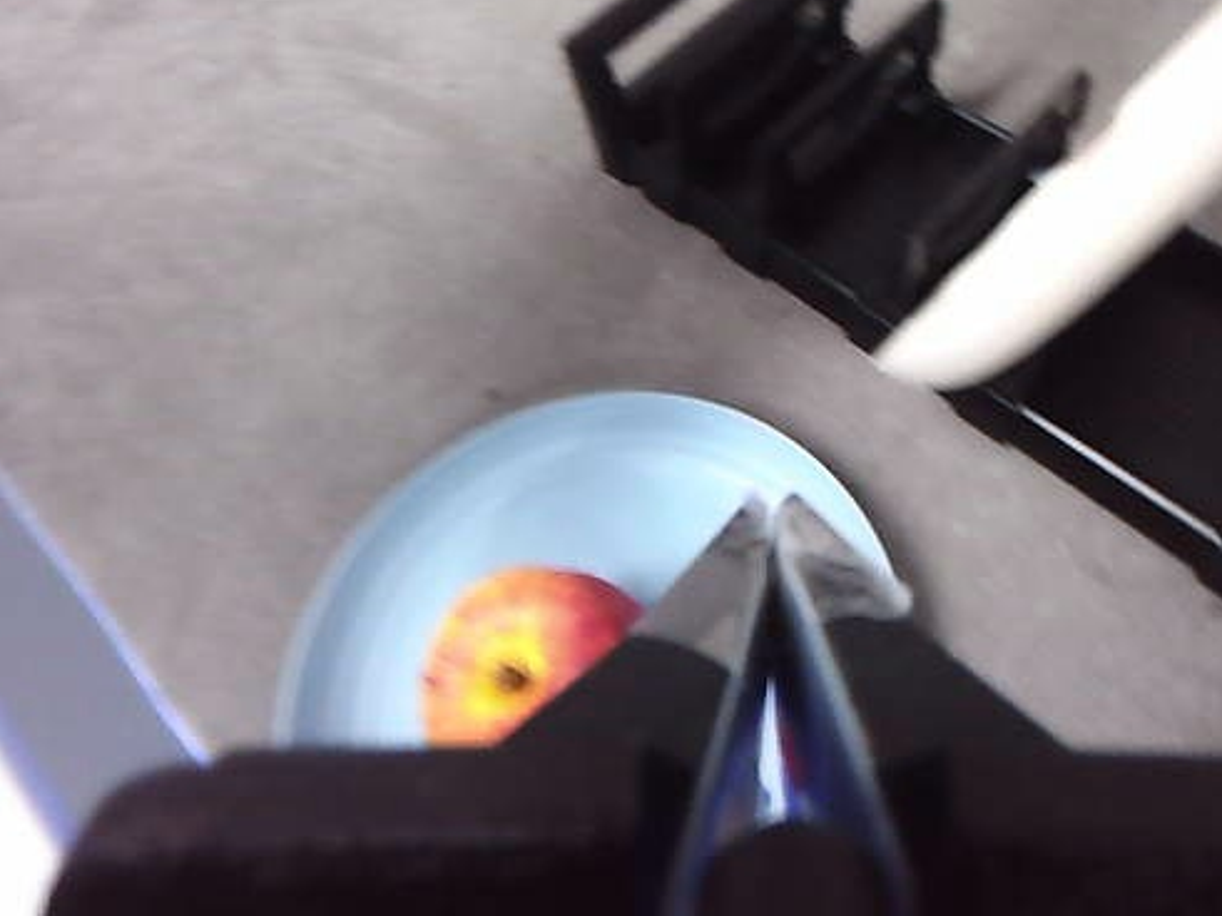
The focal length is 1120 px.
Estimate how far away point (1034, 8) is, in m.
0.538
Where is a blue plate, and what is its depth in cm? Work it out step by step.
Position in the image: (613, 486)
Opposite edges: (291, 643), (804, 453)
Span in the image = sqrt((804 - 291)**2 + (643 - 453)**2) = 547 px
Actual span ~ 18.1 cm
Distance = focal length * actual span / span in the image = 1120 * 18.1 / 547 = 37.1 cm
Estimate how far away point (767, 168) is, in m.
0.413
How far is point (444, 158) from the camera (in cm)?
52.2
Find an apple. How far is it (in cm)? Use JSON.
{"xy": [523, 630], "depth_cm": 31.7}
